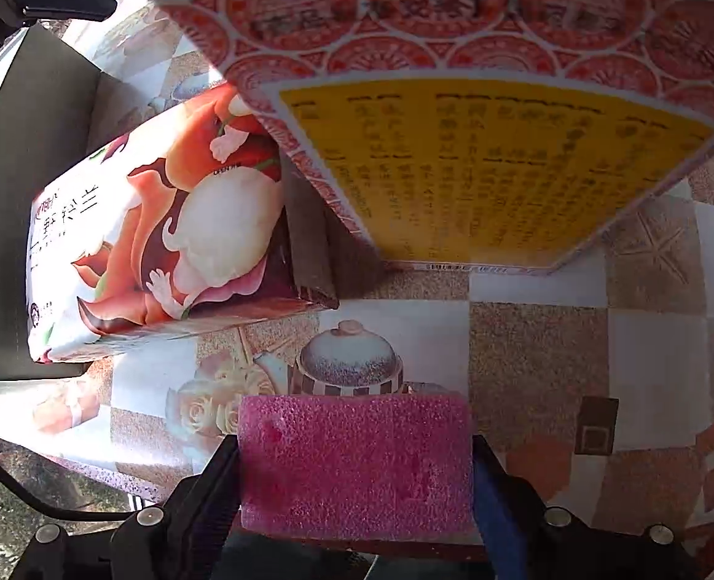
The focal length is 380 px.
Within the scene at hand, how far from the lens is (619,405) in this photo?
0.464ft

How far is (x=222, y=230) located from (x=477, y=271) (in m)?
0.110

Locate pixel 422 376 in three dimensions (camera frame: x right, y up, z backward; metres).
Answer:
(0.029, -0.038, -0.163)

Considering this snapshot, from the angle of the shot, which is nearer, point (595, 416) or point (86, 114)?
point (595, 416)

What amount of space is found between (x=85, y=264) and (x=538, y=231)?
0.173 m

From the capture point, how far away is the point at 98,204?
135mm

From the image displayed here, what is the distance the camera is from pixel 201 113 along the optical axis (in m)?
0.132

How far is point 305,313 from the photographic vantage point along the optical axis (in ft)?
0.575

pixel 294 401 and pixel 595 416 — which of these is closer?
pixel 294 401

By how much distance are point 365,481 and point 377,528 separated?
1.5 cm

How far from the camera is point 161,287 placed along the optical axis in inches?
4.88

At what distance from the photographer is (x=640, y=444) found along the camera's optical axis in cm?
13.4

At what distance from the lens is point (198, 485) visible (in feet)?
0.258

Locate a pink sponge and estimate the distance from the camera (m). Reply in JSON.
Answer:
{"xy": [356, 466], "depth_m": 0.096}

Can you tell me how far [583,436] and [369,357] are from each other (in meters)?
0.108

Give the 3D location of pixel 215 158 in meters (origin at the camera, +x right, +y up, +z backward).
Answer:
(-0.050, 0.049, -0.125)

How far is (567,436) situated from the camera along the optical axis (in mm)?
144

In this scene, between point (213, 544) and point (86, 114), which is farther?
point (86, 114)
